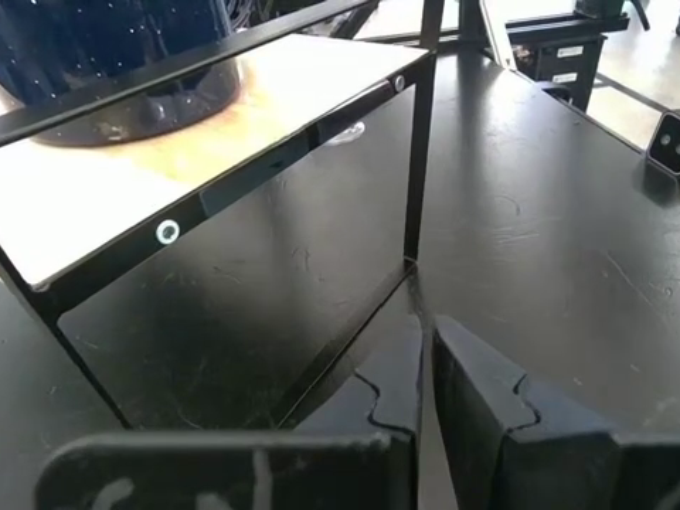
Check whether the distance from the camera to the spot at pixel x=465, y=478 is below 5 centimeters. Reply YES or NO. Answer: NO
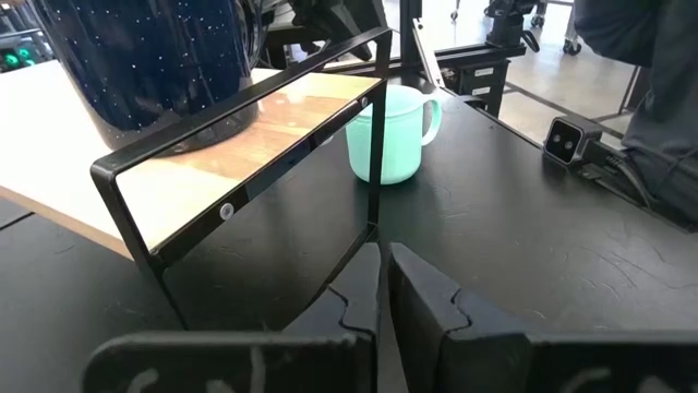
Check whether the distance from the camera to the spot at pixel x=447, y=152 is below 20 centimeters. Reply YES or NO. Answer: NO
